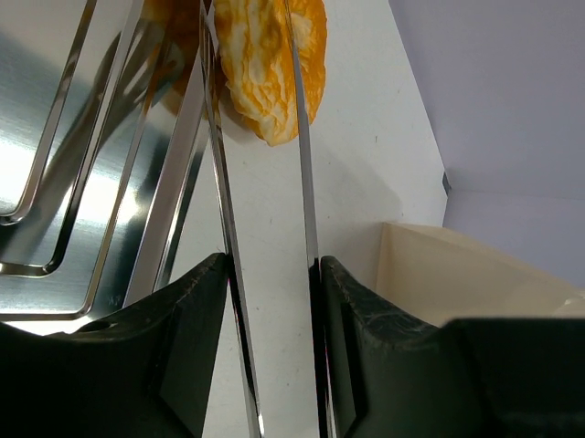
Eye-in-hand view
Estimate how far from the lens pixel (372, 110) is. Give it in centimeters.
48.6 cm from the camera.

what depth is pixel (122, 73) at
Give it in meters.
Depth: 0.197 m.

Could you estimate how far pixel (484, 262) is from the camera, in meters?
0.392 m, roughly.

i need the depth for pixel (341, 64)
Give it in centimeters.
39.8 cm or so.

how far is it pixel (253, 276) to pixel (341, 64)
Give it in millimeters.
~254 mm

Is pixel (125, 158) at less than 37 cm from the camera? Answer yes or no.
Yes

